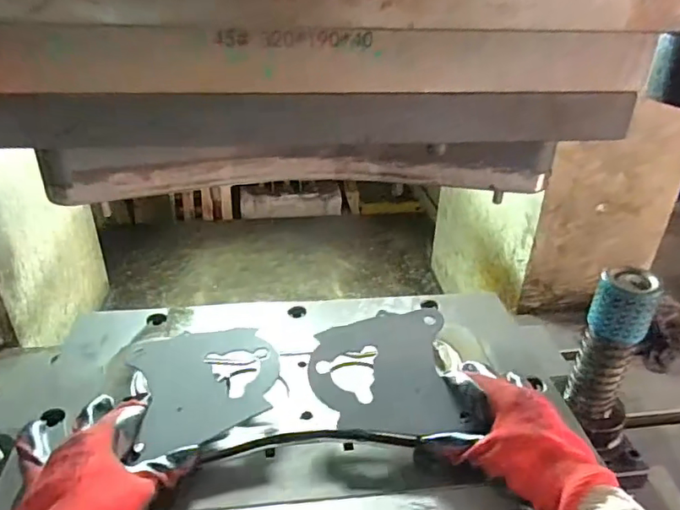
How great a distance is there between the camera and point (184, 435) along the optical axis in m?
0.432

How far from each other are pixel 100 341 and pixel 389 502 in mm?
328

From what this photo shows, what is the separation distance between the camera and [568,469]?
357 mm

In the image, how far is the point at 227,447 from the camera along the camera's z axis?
431mm

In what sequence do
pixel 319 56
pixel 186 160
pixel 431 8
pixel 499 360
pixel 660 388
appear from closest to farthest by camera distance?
pixel 431 8, pixel 319 56, pixel 186 160, pixel 499 360, pixel 660 388

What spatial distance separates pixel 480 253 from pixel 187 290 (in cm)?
83.2

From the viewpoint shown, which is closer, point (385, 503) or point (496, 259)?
point (385, 503)

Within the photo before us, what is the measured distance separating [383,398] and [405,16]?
1.163 feet

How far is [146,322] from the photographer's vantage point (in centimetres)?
57.8

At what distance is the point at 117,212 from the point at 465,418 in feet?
6.288

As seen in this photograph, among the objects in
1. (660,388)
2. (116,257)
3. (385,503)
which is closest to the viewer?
(385,503)

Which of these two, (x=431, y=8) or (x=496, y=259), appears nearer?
(x=431, y=8)

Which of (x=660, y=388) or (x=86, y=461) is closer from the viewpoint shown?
(x=86, y=461)

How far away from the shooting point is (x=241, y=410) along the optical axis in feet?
1.481

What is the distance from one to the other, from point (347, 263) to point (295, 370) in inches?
48.68

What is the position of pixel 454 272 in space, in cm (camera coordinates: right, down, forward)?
(30.1, 4.6, 141.5)

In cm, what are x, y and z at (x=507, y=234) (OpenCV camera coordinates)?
(33.9, -4.2, 108.8)

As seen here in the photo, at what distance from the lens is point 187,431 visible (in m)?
0.435

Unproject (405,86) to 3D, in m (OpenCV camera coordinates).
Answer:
(0.031, -0.079, 0.252)

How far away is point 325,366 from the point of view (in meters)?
0.474

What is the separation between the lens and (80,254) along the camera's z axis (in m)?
1.271

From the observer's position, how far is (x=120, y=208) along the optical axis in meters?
2.073

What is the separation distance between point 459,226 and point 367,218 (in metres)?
0.763
